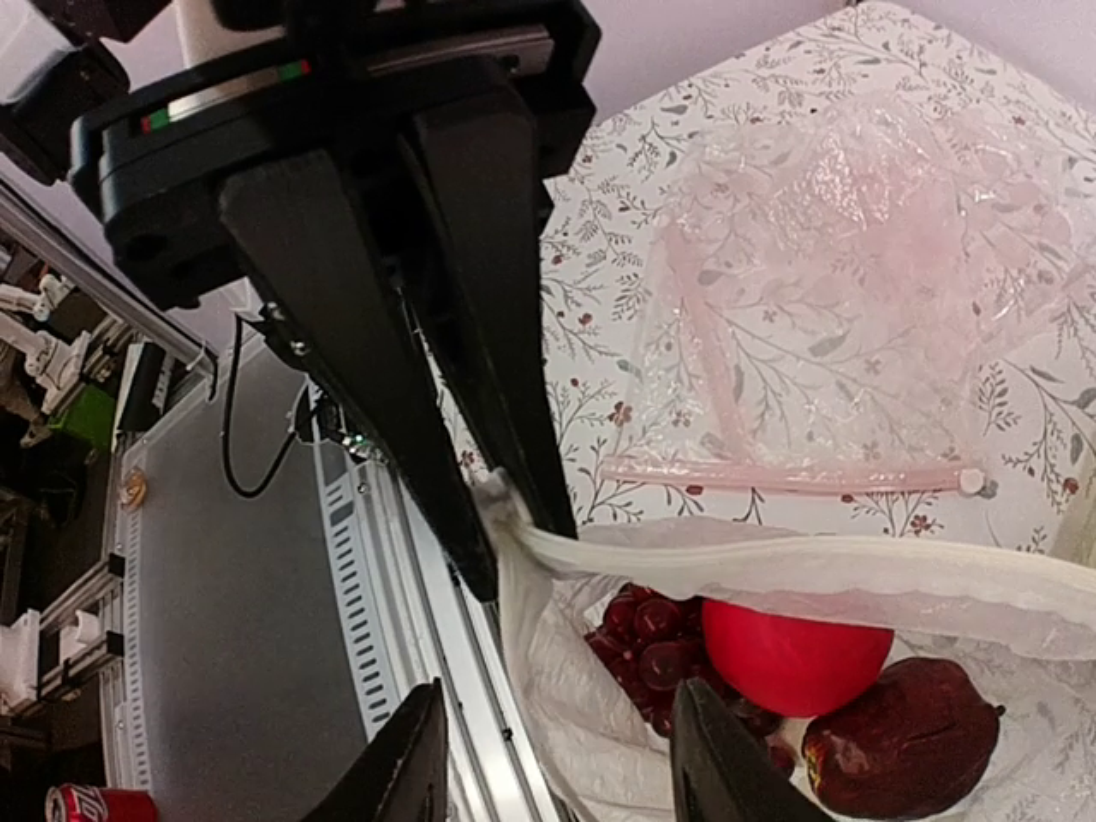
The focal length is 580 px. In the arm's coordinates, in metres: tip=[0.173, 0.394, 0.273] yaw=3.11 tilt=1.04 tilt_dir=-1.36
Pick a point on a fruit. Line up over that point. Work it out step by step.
Fruit: at (797, 667)
Going straight down, the gripper lands at: (733, 712)
Gap right in the image ≈ 0.041 m
Gap up in the image ≈ 0.011 m
Image right, in the arm's axes = (cos(yaw), sin(yaw)) = (cos(3.11), sin(3.11)) = (-1.000, 0.032)
Image up, in the arm's axes = (-sin(yaw), cos(yaw)) = (-0.032, -1.000)
Move = gap right · image right + gap up · image up = 0.041 · (-1.000, 0.032) + 0.011 · (-0.032, -1.000) = (-0.041, -0.010) m
Target = tip + move = (0.173, 0.394) + (-0.041, -0.010) = (0.132, 0.384) m
Distance to move = √((-0.041)² + (-0.010)²) = 0.042 m
Lined up before the move (within 0.02 m)? 0.042 ≥ 0.02, so no
